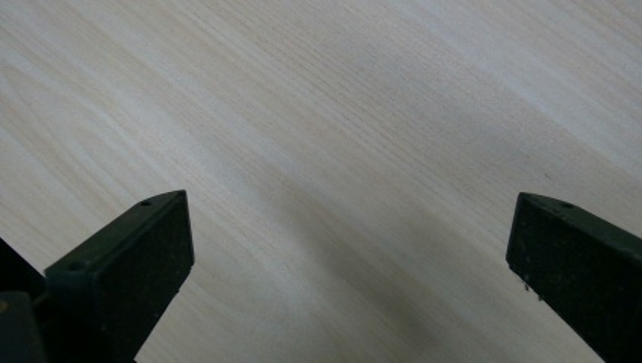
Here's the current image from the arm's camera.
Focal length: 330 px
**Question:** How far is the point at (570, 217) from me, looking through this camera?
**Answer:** About 7.2 cm

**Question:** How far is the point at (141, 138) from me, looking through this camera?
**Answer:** About 14.3 cm

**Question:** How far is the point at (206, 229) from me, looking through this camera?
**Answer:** About 14.0 cm

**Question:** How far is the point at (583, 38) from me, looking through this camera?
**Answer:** About 12.0 cm

